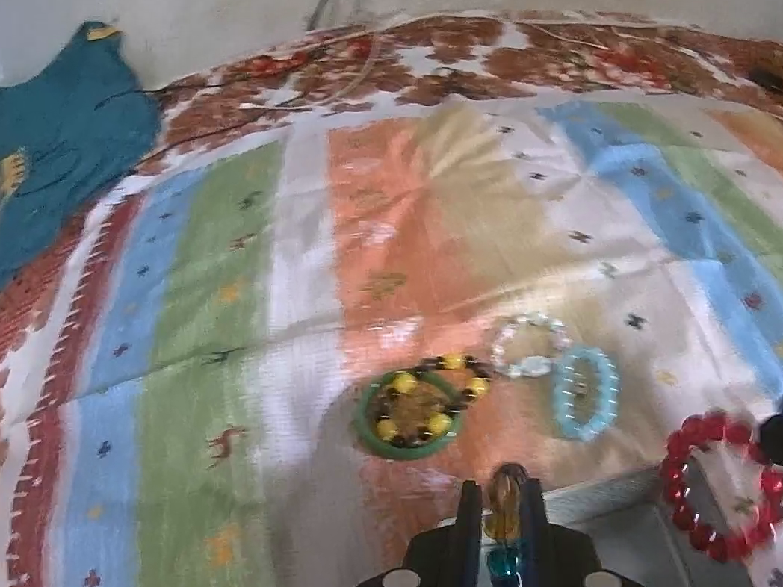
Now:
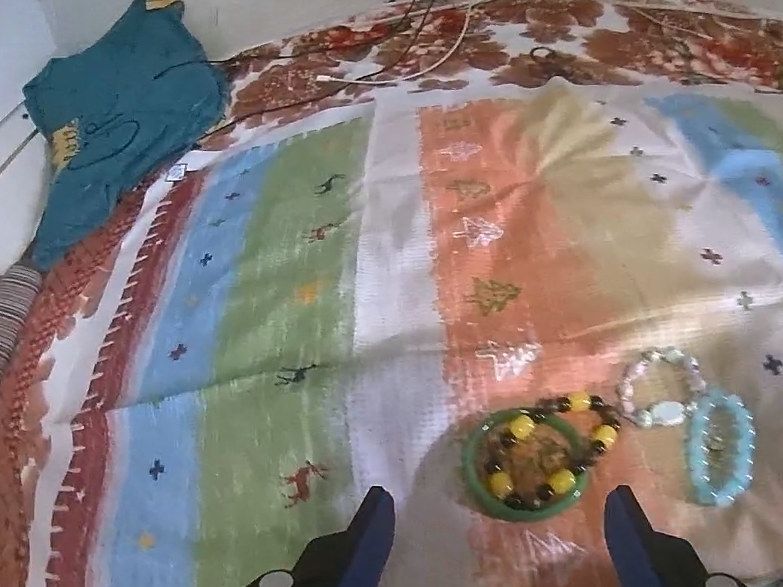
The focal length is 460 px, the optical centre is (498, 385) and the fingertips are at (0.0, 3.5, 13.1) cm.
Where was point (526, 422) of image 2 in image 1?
[407, 379]
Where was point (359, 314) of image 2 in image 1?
[272, 305]
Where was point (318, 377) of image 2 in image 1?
[237, 356]
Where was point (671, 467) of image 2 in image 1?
[537, 410]
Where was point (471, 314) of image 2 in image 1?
[365, 299]
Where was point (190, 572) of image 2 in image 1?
[133, 534]
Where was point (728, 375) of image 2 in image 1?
[592, 332]
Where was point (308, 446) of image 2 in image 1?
[229, 412]
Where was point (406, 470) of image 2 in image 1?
[309, 425]
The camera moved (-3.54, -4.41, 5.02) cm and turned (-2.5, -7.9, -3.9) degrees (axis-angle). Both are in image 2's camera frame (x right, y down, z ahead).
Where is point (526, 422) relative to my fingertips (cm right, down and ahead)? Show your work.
In image 1: (407, 379)
Lens distortion: small
With the camera's turn undone = (407, 379) rotated by (2.5, 7.9, 3.9) degrees = (473, 355)
Disparity in y = 355 − 422 = -67 px
Pixels from centre = 355 − 385 = -30 px
Depth = (focal length × move down − pixels from centre × move ahead) / disparity = (460 × (-4.41) − (-30) × 5.02) / (-67) = (-2028.6 − (-150.6)) / (-67) = -1878 / (-67) = 28.0 cm
Right of the camera = (x − centre x) × depth / focal length = (526 − 498) × 28.0 / 460 = 1.7 cm
Down from the camera = (y − centre y) × depth / focal length = (422 − 385) × 28.0 / 460 = 2.3 cm
Offset = (right, down, depth) − fingertips = (1.7, 2.3, 28.0) − (0.0, 3.5, 13.1) = (1.7, -1.2, 14.9) cm
Is that point where the fingertips would close? no
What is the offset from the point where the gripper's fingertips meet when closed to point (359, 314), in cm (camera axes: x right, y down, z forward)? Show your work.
In image 1: (272, 305)
Lens distortion: too large to triangulate
Depth ≈ 33.1 cm
Right of the camera ≈ -10.4 cm
Down from the camera ≈ -5.3 cm
Offset = (right, down, depth) − fingertips = (-10.4, -5.3, 33.1) − (0.0, 3.5, 13.1) = (-10.4, -8.8, 20.0) cm
Is that point where the fingertips would close? no
